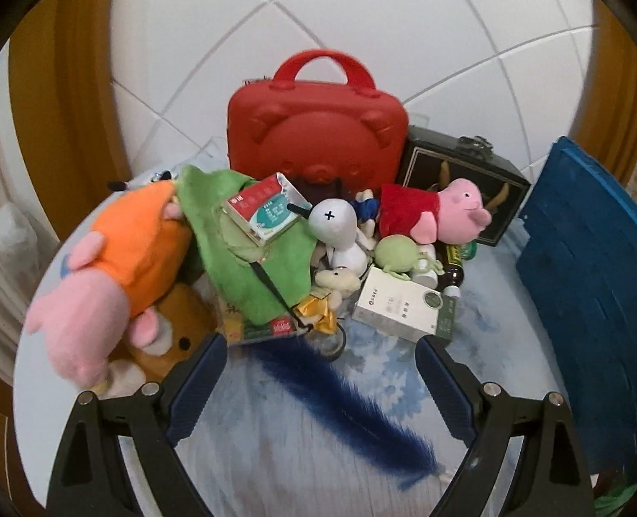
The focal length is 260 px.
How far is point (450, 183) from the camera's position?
37.9cm

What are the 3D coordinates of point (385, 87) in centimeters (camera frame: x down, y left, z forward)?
(-42.5, -16.3, 51.7)

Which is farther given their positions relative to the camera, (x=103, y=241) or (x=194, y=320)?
(x=194, y=320)

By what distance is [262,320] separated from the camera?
0.820 feet

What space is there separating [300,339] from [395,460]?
0.182 m

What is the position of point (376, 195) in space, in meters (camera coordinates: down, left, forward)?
(-0.106, -0.097, 0.415)

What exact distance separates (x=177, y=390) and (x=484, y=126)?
843 millimetres

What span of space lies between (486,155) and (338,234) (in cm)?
34.2

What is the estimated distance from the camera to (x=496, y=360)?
0.298m

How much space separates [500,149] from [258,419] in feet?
2.962

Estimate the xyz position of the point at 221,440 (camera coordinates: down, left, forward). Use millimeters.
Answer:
(192, 103, 208)

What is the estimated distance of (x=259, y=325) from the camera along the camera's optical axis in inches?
9.86

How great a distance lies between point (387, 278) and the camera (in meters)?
0.348

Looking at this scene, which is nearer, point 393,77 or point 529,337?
point 529,337

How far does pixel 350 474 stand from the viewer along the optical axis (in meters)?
0.196

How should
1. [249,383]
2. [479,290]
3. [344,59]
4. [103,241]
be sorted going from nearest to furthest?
[103,241]
[249,383]
[344,59]
[479,290]

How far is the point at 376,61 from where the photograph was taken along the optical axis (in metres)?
0.469

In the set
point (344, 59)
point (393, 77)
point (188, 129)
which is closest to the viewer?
point (344, 59)

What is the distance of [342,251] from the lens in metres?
0.340

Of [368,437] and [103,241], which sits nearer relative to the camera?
[103,241]

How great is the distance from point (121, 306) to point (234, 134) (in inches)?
11.49

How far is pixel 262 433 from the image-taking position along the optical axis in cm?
22.2

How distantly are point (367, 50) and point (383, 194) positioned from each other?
38.9cm
